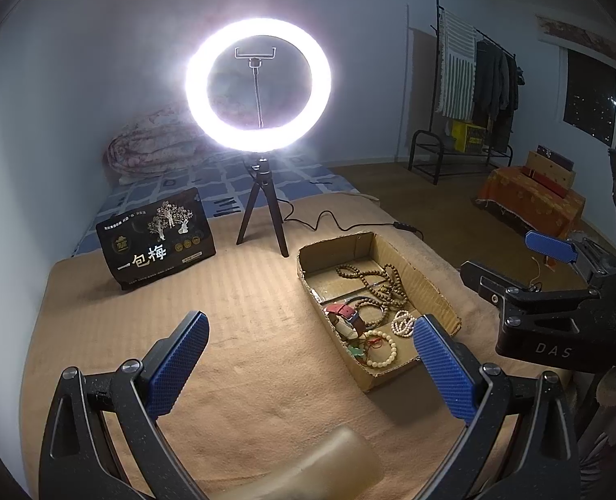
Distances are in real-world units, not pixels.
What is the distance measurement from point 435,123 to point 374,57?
2.890ft

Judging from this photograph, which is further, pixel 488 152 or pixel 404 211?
pixel 488 152

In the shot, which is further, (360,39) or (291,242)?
(360,39)

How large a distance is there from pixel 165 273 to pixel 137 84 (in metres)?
1.38

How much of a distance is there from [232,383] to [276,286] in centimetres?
20.1

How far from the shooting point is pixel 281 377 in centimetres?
31.3

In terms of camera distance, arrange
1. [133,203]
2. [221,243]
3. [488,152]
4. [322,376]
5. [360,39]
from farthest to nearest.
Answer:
1. [488,152]
2. [360,39]
3. [133,203]
4. [221,243]
5. [322,376]

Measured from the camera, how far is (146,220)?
417mm

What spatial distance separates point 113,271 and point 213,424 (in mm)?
348

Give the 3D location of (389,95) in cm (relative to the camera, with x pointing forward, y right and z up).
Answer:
(176.4, 69.6, 131.7)

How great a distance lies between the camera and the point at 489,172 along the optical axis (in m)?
2.18

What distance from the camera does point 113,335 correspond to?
33.2 cm

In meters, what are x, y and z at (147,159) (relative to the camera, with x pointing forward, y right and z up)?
(0.944, -0.754, 0.418)

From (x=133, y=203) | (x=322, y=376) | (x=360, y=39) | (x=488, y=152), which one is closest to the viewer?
(x=322, y=376)

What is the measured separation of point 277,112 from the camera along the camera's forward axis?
0.41 metres

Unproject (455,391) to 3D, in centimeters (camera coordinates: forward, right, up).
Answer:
(6.8, 5.3, -5.1)

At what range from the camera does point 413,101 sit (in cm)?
185.7

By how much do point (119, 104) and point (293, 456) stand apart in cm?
178.4

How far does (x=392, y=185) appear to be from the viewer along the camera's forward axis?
172.8 centimetres

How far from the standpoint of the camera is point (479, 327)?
361mm

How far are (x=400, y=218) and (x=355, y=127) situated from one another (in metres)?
0.98

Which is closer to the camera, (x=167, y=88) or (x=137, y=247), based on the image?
(x=137, y=247)

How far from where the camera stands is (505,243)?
113.1 cm
